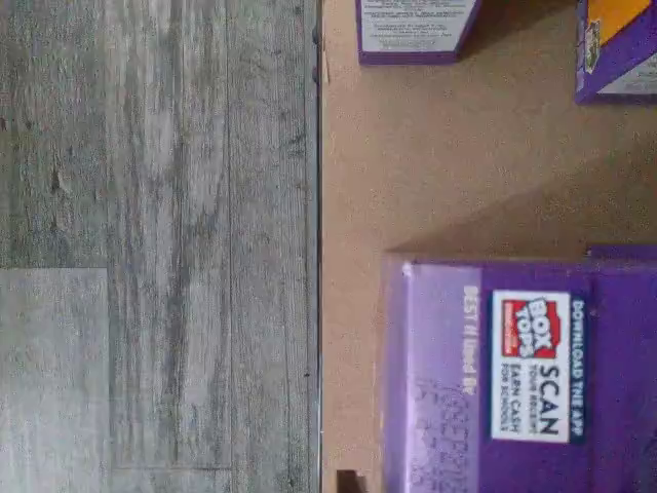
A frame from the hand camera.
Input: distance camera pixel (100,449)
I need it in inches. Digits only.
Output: 15.2
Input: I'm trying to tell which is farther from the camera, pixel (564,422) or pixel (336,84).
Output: pixel (336,84)
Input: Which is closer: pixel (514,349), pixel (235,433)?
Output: pixel (514,349)
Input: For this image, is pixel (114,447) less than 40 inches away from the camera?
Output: Yep.
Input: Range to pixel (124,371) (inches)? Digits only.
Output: 15.2
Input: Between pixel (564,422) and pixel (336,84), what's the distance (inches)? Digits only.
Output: 9.3
